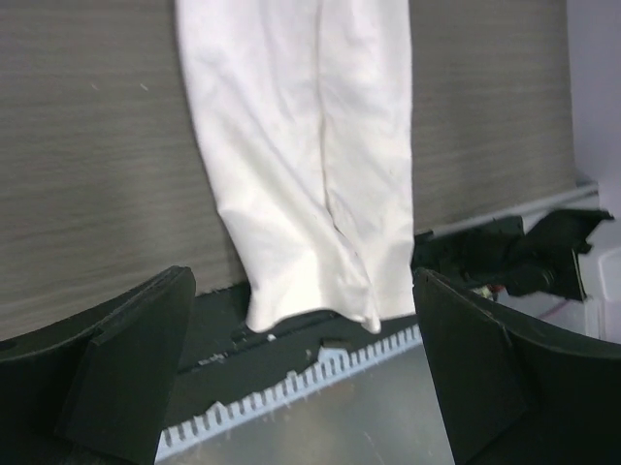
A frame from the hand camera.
Which way should I jog the tool to line it up with the black rail at (x=291, y=339), left or right?
left

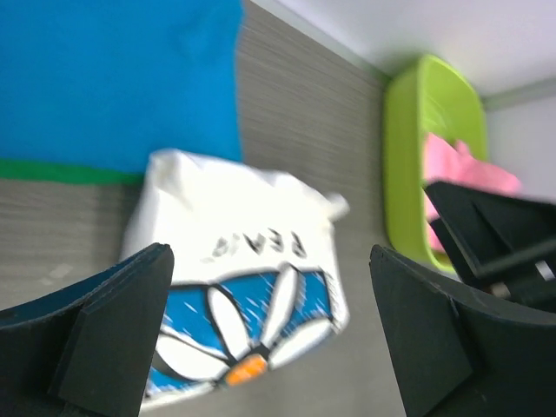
Which way should I jog the tool to line it up with the white t-shirt at (x=234, y=217), left or right?
left

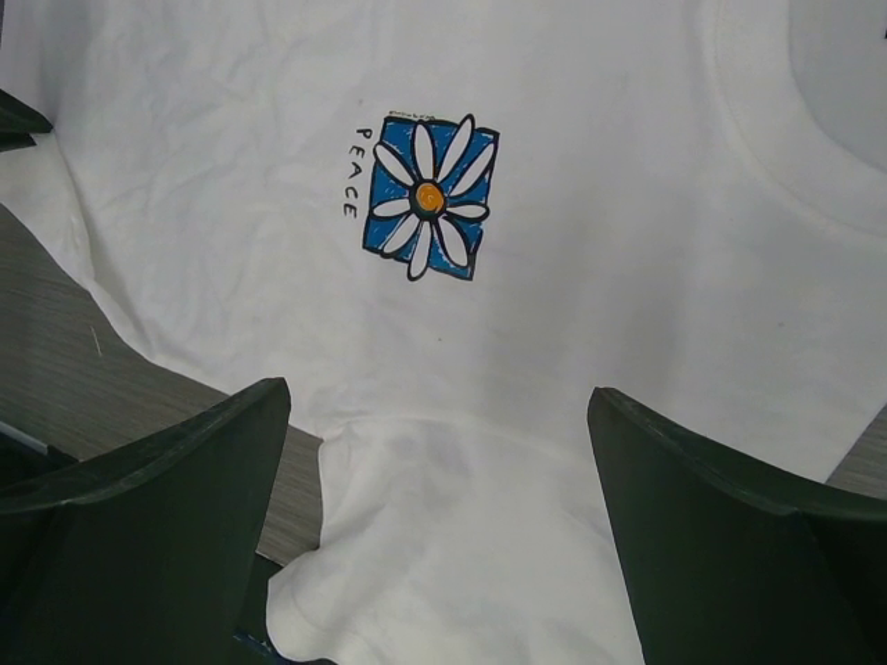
Which way should I jog the tool to line it up with the shirt at (x=596, y=250), left or right?
right

